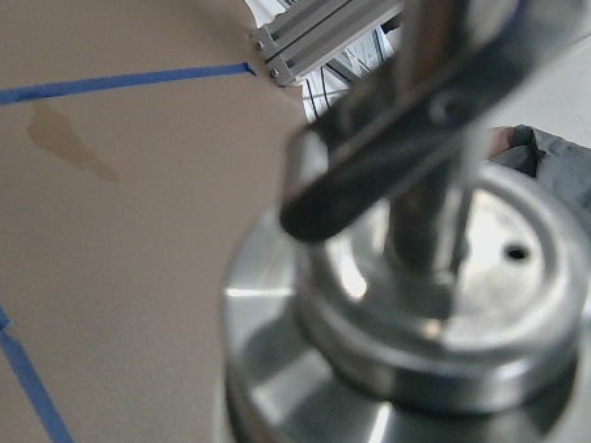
<question>So which is further, the point at x=83, y=345 or the cap located at x=439, y=358?</question>
<answer>The point at x=83, y=345 is farther.</answer>
<question>Along the optical axis, what's the offset from the point at x=305, y=385 to the point at x=133, y=193?</question>
<answer>The gap is 311 millimetres.</answer>
<question>Tell me the distance from the viewpoint to the point at x=153, y=227.</question>
<answer>I'd say 438 millimetres.</answer>
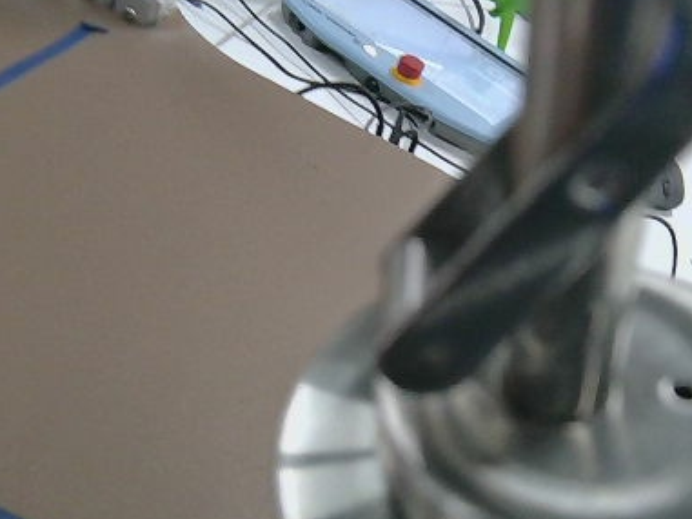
<question>So which is further, the point at x=378, y=97 or the point at x=291, y=465?</question>
<answer>The point at x=378, y=97 is farther.</answer>
<question>Along the optical axis, what's the offset from the point at x=365, y=423 to the point at x=131, y=107?</question>
<answer>The gap is 414 millimetres.</answer>
<question>Tell me the distance from the viewpoint to the point at x=573, y=322.</question>
<answer>I'd say 120 millimetres.</answer>
